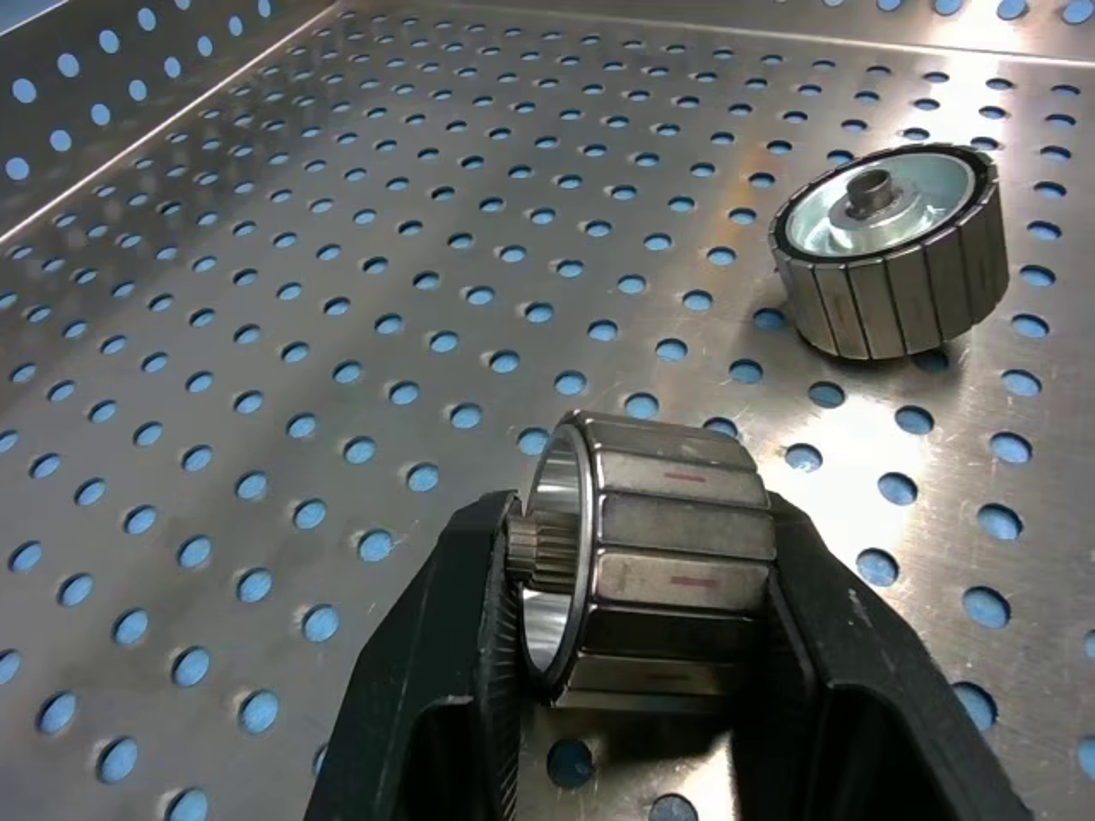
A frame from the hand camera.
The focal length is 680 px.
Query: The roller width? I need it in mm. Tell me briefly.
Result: About 31 millimetres.
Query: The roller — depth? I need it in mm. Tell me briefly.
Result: The roller sits about 74 millimetres away.
